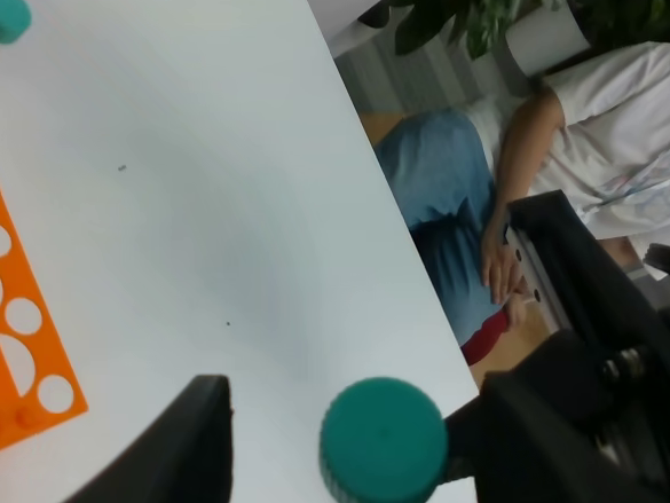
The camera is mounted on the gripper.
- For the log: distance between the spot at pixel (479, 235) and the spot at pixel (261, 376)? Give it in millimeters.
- 776 mm
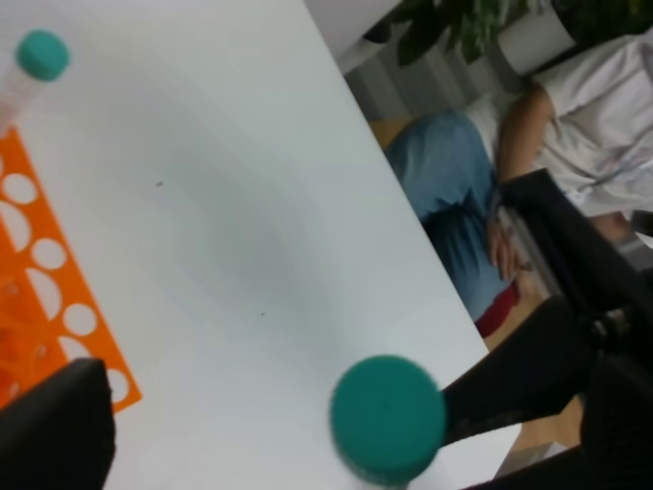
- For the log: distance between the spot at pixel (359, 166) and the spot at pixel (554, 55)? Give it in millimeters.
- 2213 mm
